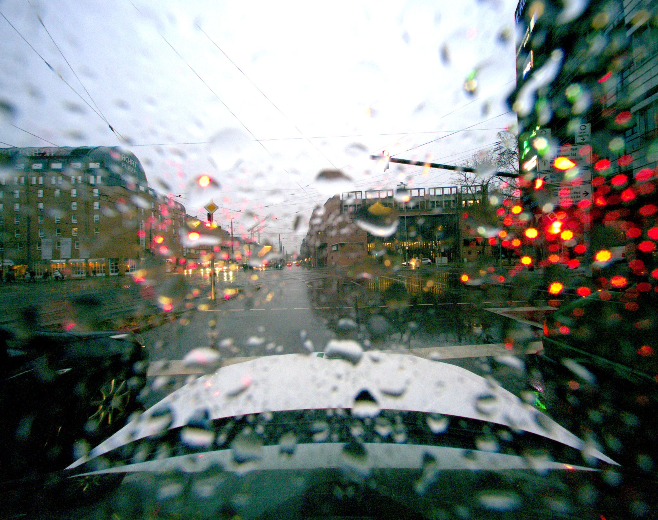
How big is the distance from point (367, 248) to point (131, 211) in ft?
187

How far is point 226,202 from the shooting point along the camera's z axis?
1077cm

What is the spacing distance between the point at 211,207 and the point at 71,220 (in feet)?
216

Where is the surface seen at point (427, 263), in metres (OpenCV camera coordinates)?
(17.70, 0.94, 46.52)

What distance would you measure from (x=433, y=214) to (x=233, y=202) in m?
64.3

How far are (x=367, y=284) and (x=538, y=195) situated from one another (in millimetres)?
54977

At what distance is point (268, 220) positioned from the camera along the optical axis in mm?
11400

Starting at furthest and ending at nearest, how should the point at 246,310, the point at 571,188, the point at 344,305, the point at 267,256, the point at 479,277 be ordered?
the point at 267,256, the point at 479,277, the point at 571,188, the point at 344,305, the point at 246,310

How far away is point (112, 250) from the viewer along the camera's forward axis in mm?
52789

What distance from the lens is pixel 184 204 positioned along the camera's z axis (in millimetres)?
10144

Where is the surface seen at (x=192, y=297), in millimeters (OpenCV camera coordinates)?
(-7210, 1948, 12598)

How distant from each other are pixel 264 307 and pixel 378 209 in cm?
6171

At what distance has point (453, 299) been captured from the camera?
9045 mm

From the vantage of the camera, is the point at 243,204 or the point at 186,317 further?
the point at 243,204

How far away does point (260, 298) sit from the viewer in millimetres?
10342

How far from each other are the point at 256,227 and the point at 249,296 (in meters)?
3.11

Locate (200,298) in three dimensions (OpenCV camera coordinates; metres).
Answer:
(-5.99, 1.79, 11.06)

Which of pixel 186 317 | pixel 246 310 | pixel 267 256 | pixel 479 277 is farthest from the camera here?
pixel 267 256

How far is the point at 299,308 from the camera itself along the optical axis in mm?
7921

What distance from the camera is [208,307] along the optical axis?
825 cm

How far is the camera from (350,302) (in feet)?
29.3

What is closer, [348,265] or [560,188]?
[560,188]
